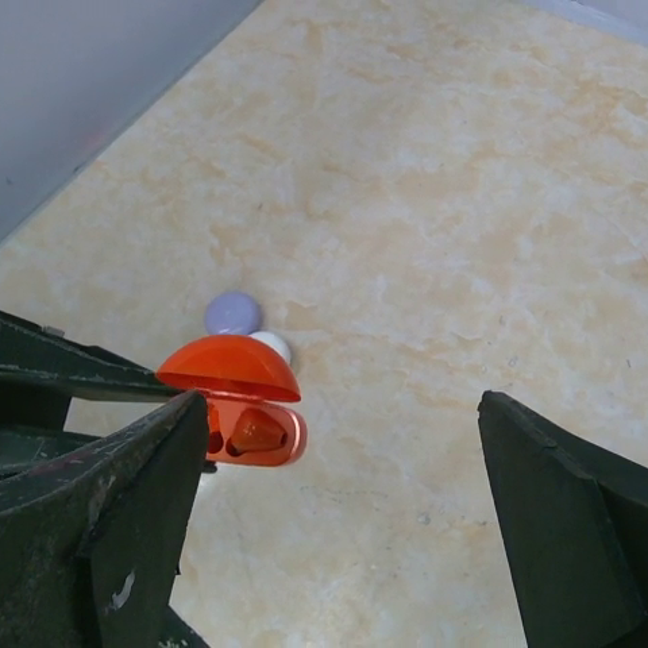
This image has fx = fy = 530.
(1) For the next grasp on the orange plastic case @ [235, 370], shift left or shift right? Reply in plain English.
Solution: Left, that's it.
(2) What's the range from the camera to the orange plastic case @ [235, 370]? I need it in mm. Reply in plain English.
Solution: I'd say 161 mm.
